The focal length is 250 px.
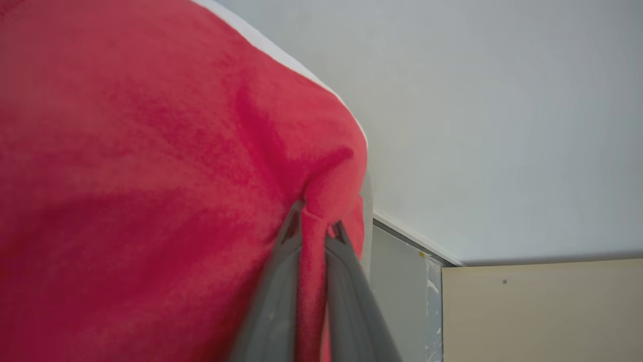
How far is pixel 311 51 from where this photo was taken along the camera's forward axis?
0.32m

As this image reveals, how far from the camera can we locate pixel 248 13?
29.3 cm

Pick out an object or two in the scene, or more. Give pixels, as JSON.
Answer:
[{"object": "garment", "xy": [151, 176]}]
